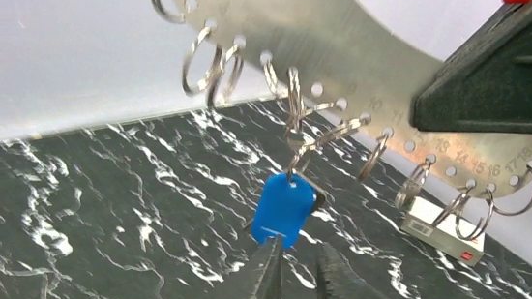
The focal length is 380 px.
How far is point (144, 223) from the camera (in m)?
0.428
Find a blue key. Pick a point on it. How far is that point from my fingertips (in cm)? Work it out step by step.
Where the fingertips would meet: at (297, 252), depth ≈ 14.9 cm
Blue key: at (286, 201), depth ≈ 16.4 cm
Ahead = object depth − fingertip depth = 16.4 − 14.9 = 1.5 cm
Right of the fingertips ≈ -0.5 cm
Down from the fingertips ≈ -2.0 cm
Distance = √(ahead² + right² + down²) = √(1.5² + (-0.5)² + (-2.0)²) = 2.5 cm
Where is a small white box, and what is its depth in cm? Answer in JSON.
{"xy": [441, 237], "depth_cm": 54.4}
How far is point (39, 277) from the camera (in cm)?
34.2
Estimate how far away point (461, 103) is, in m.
0.129
